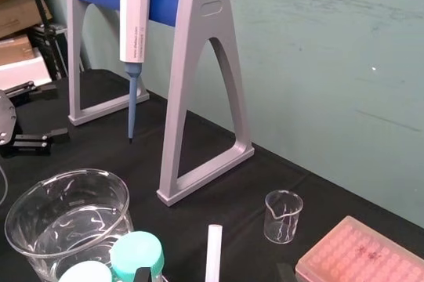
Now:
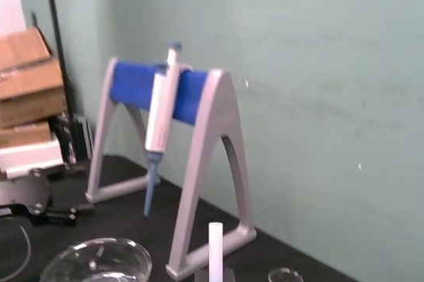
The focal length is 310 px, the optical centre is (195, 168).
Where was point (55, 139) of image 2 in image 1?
[38, 55]
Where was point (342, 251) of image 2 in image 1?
[344, 163]
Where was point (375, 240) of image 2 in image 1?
[381, 151]
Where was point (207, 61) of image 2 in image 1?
out of view
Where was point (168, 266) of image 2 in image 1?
[158, 191]
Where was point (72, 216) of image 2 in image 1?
[44, 144]
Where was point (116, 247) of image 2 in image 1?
[88, 180]
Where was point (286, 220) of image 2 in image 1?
[287, 132]
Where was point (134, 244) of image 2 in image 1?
[108, 175]
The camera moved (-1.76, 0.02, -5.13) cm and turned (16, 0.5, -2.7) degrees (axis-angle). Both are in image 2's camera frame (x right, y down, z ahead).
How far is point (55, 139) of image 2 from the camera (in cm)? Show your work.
Same point in image 1: (38, 55)
Lens distortion: small
With the camera's turn undone = (38, 55) rotated by (-16, -0.5, 2.7) degrees = (48, 139)
Disparity in x = 48 − 55 = -7 px, too small to triangulate
Depth ≈ 167.0 cm
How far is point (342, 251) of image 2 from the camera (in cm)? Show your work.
Same point in image 1: (344, 163)
Lens distortion: small
With the camera's turn undone = (344, 163) rotated by (-16, -0.5, 2.7) degrees = (344, 259)
Disparity in y = 259 − 251 = 8 px, too small to triangulate
Depth ≈ 72.2 cm
